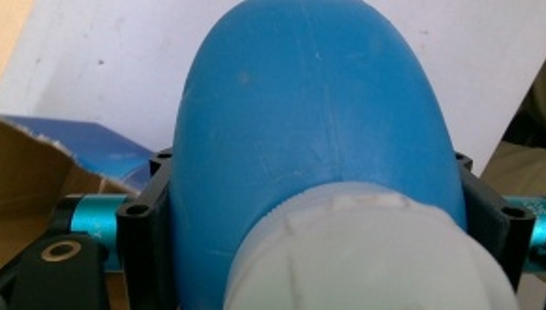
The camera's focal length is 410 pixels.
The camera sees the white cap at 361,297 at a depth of 5.3 centimeters.
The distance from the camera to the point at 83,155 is 28.5 centimeters.
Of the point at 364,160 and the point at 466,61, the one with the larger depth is the point at 466,61.
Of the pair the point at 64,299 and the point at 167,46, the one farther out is the point at 167,46.
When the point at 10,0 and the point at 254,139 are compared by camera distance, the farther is the point at 10,0.
